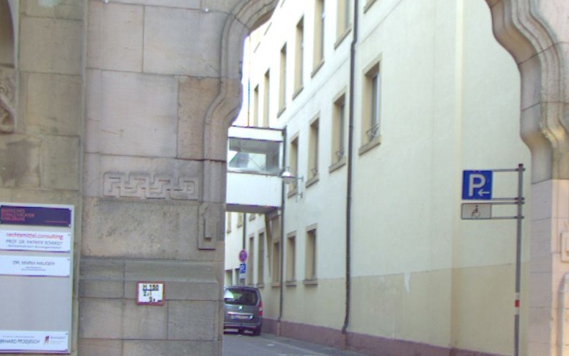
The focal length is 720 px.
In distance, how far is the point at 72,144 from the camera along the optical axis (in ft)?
20.3

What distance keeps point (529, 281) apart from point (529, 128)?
1.51 metres

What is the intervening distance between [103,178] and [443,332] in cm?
756

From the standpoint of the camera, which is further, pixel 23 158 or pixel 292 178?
pixel 292 178

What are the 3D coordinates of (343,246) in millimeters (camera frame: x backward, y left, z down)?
(-18112, -1478, 1670)

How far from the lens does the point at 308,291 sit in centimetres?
2160

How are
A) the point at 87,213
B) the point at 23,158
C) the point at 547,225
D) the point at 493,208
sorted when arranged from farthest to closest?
the point at 493,208 → the point at 547,225 → the point at 87,213 → the point at 23,158

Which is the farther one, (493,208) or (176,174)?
(493,208)

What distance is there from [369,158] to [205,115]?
34.0 feet

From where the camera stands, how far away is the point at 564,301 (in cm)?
726

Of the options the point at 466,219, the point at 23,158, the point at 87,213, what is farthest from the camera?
the point at 466,219

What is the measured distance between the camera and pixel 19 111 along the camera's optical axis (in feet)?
19.9

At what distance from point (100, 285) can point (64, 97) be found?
1570 millimetres

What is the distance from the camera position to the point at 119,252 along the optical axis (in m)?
6.48

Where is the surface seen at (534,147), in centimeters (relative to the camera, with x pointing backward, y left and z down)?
(-775, -258, -28)

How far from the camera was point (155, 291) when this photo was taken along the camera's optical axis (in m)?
6.38

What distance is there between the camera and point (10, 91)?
6.02 meters

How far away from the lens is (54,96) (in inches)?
241

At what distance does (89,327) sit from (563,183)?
4.87 m

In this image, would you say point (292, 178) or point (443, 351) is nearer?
point (443, 351)

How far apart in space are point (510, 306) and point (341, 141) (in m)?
9.65

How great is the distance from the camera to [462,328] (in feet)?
38.5

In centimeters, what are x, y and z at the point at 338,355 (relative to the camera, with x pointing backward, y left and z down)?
(-1510, -115, 362)
